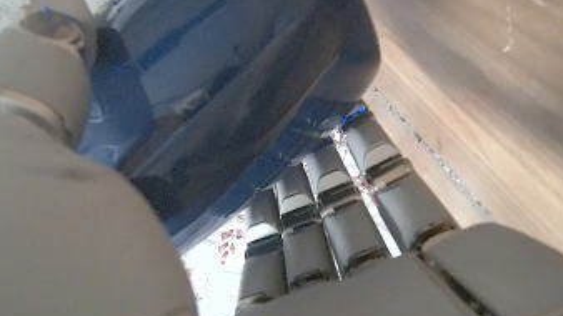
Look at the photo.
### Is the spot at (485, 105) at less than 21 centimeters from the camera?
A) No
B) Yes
B

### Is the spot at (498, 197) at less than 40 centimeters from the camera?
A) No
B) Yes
B

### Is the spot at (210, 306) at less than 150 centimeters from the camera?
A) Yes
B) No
A

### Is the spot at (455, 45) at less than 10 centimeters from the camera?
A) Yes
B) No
B

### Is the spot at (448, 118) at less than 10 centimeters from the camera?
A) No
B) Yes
A

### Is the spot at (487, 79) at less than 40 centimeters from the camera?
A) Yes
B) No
A

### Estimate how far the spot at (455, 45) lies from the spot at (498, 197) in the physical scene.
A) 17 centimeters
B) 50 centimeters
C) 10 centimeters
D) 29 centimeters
C

